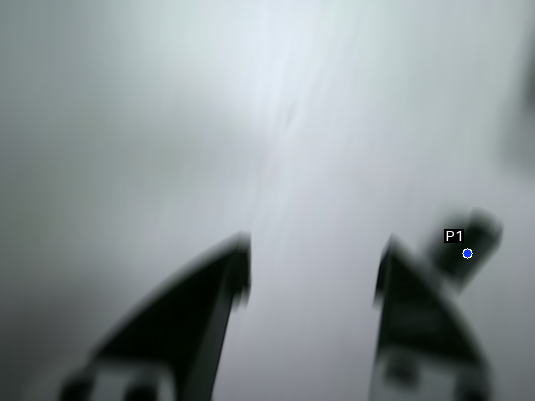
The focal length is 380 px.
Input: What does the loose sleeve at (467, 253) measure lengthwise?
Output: 1.4 inches.
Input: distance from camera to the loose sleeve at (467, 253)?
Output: 7.1 inches.
